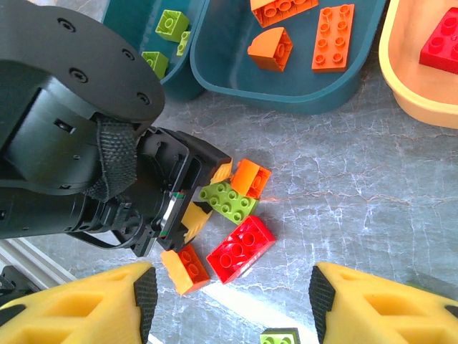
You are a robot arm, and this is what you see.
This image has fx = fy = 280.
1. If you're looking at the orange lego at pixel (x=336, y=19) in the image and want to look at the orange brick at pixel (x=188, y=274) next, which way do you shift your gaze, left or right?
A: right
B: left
B: left
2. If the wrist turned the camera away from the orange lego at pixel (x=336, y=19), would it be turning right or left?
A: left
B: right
A: left
